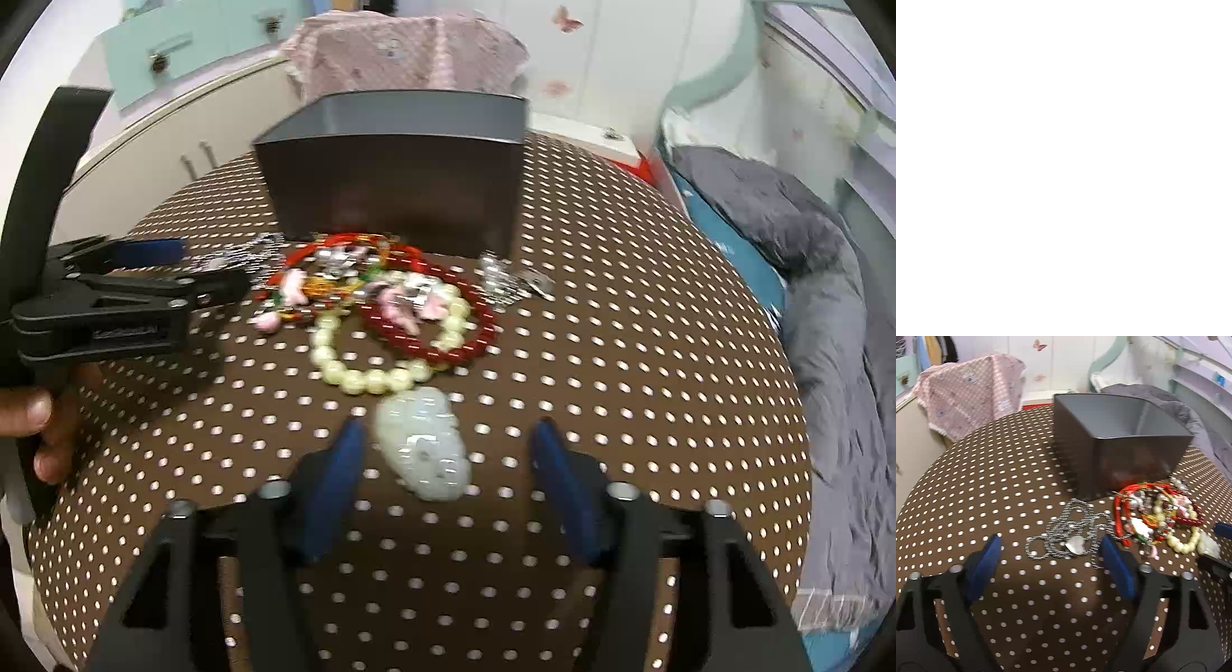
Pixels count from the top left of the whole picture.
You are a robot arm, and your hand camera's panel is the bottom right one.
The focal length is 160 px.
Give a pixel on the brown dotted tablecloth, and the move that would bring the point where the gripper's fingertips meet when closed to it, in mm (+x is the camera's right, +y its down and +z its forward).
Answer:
(998,480), offset (-55, -52, 20)

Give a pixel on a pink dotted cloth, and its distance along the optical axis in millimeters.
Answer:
(967, 395), 574 millimeters

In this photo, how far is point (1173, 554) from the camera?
117 mm

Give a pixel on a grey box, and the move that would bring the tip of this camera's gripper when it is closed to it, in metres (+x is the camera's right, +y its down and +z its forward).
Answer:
[1117, 439], offset (0.046, -0.069, -0.038)

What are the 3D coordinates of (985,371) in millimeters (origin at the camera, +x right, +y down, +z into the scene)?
(-371, -643, 503)

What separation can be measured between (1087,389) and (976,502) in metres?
1.683

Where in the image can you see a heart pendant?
[1076, 542]

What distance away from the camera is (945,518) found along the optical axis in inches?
4.77

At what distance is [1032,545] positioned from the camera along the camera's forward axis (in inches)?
4.63

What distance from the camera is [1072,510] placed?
0.139 meters

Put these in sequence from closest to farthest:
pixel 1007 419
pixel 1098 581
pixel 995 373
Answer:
pixel 1098 581
pixel 1007 419
pixel 995 373

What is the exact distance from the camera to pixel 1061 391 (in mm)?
1225

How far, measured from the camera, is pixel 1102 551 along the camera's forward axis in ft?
0.361

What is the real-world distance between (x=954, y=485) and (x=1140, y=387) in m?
1.617

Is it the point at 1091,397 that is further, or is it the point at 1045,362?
the point at 1045,362

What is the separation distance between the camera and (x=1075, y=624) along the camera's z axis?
8.6 cm

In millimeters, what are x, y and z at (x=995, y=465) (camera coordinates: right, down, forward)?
(-76, -43, 164)

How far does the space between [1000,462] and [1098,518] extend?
4.80 inches

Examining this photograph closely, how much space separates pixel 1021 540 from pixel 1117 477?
94 millimetres

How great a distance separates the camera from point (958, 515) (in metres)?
0.125

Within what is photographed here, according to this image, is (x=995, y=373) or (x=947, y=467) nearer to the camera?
(x=947, y=467)
